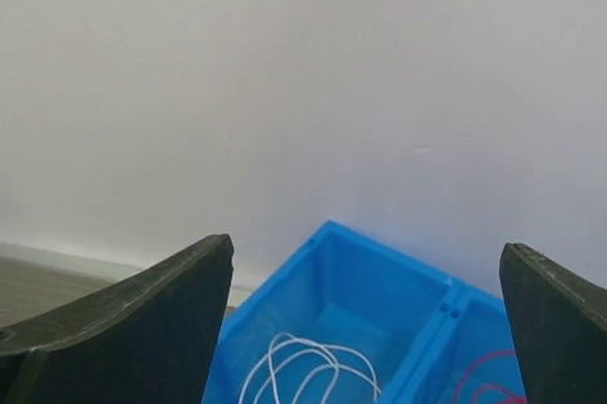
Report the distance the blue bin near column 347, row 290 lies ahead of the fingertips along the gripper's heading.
~0.179 m
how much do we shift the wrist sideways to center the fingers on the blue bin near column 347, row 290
left by 0.025 m
